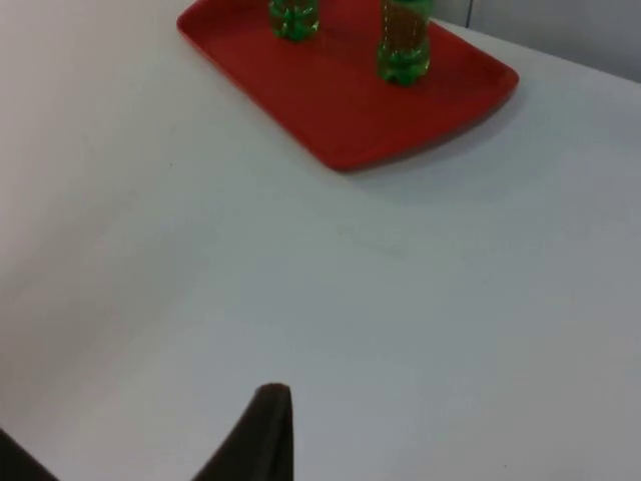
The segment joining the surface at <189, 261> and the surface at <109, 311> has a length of 7.5 cm.
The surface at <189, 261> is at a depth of 51.5 cm.
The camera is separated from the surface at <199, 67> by 71.2 cm.
